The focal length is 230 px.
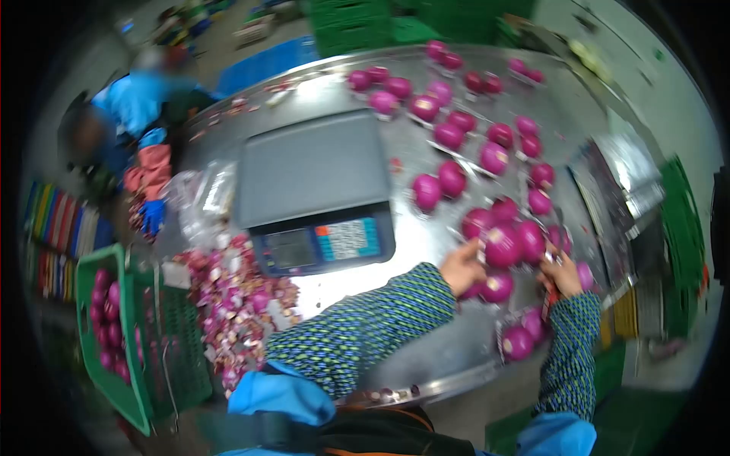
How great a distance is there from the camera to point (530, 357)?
35.7cm

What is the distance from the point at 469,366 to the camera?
45.2 centimetres

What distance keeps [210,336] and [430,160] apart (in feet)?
2.46

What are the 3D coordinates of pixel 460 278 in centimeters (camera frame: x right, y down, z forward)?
(12.3, 7.5, 31.2)

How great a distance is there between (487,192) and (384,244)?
29.9 centimetres

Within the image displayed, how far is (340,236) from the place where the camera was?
464 millimetres

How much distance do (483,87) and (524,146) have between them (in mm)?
249

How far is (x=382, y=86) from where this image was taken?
25.54 inches

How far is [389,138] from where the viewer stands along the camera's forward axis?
632mm

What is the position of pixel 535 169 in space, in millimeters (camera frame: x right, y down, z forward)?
(434, -150, 503)

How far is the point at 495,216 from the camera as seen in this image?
449mm

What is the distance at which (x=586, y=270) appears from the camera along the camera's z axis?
1.349ft

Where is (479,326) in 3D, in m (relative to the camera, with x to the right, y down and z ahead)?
(0.229, 0.219, 0.436)

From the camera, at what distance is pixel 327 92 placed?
0.70 meters

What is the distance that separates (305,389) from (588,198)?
84.7 cm

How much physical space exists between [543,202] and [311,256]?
1.903ft

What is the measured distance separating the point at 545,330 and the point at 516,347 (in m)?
0.08

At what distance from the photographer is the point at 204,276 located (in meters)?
0.50
